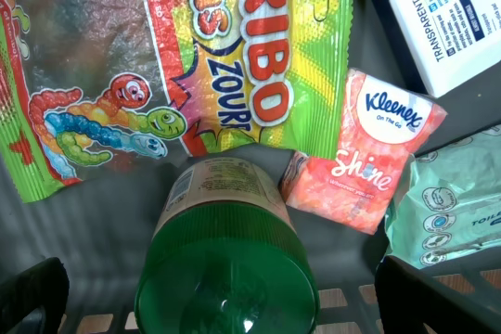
Which way must the green packet located at (126, 84) move, left or right in the image, to line up with the gripper?
A) right B) left

A

In the picture, would the pale blue packet located at (452, 216) be moved right or left to get to the green packet located at (126, 84)?
A) right B) left

B

Should the pale blue packet located at (452, 216) go down or up in the frame in order to reach the green packet located at (126, 84)?
A) up B) down

A

